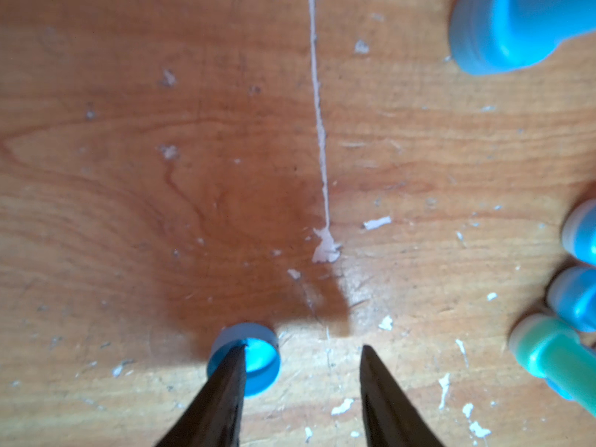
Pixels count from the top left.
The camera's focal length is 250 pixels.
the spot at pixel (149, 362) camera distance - 9.2 cm.
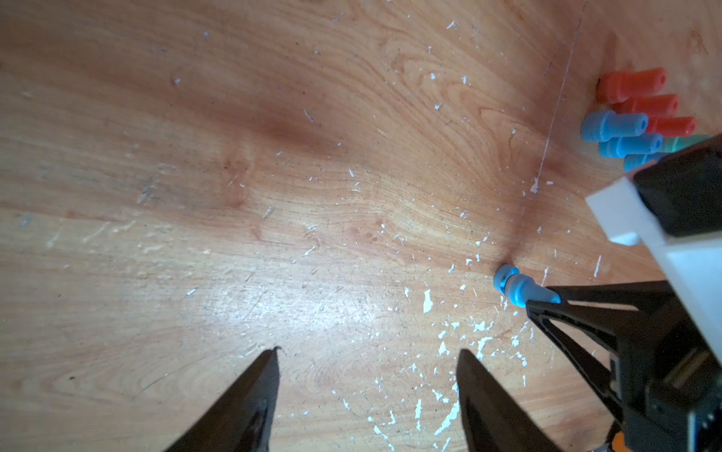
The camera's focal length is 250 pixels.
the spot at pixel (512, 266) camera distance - 23.6 cm.
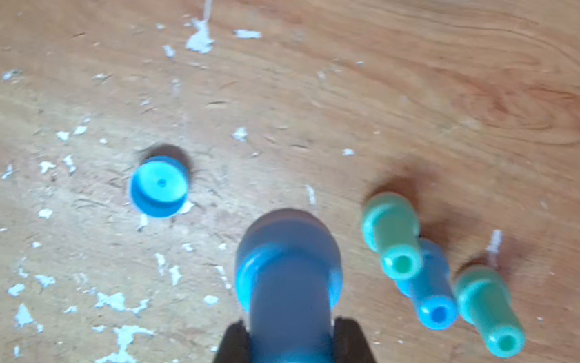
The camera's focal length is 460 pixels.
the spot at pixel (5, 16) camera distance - 18.7 cm.
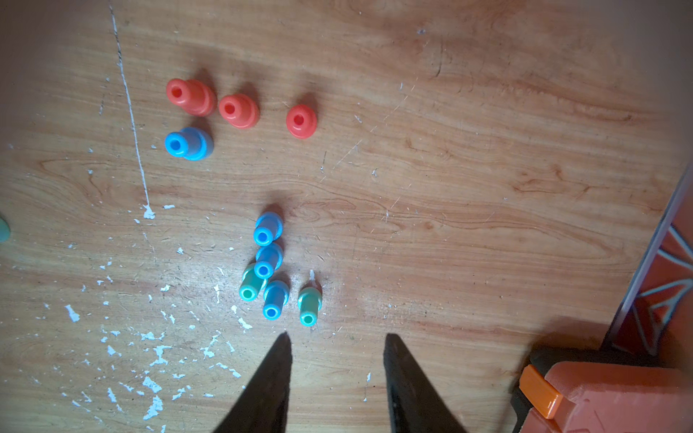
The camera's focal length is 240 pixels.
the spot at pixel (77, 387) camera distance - 27.8 cm.
